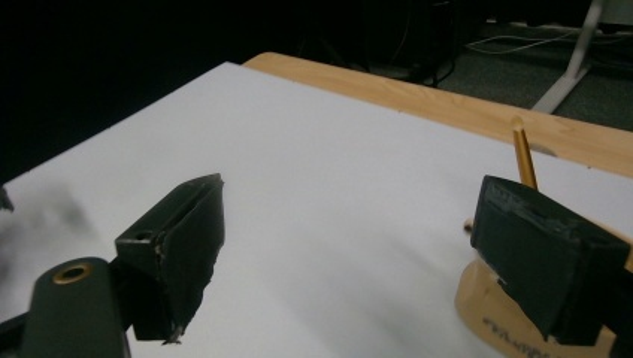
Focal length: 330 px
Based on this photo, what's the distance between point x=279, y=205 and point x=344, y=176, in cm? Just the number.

7.5

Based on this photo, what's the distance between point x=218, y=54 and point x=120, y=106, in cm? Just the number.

42.7

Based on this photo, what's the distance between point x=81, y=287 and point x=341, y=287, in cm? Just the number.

22.5

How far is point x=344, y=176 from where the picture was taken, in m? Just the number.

0.352

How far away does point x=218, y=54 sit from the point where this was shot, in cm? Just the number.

125.5

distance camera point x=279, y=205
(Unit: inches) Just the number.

13.4

